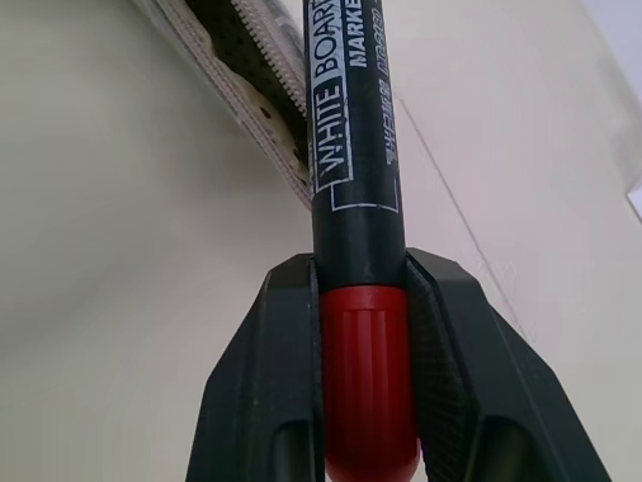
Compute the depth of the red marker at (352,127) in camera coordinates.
Around 9.6 centimetres.

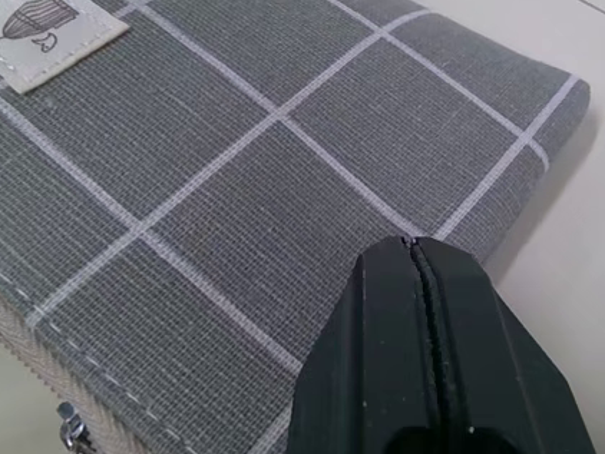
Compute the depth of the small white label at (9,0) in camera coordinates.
Around 13.0 centimetres.

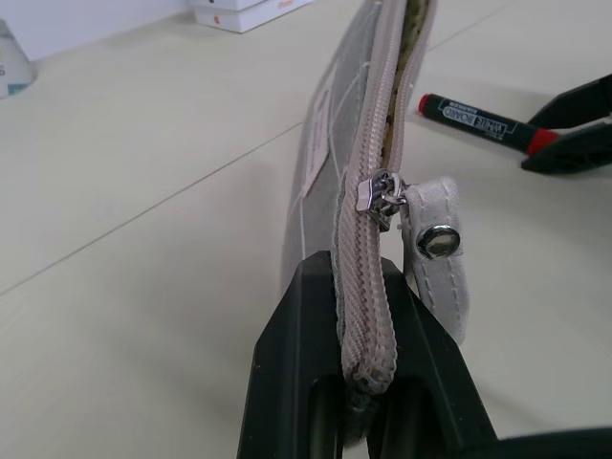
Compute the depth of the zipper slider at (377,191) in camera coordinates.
Around 7.2 centimetres.

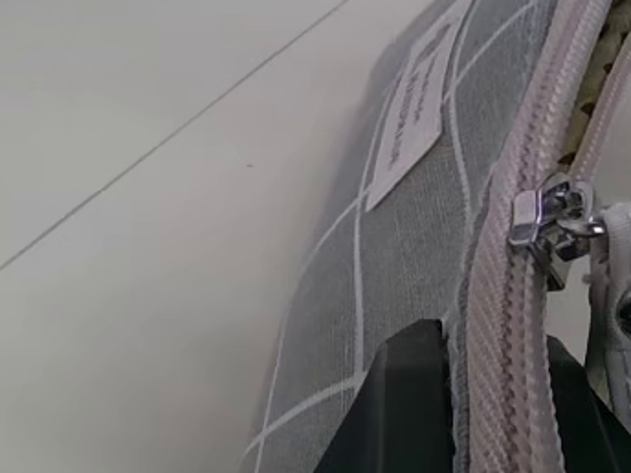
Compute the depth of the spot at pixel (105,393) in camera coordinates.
Around 20.5 centimetres.

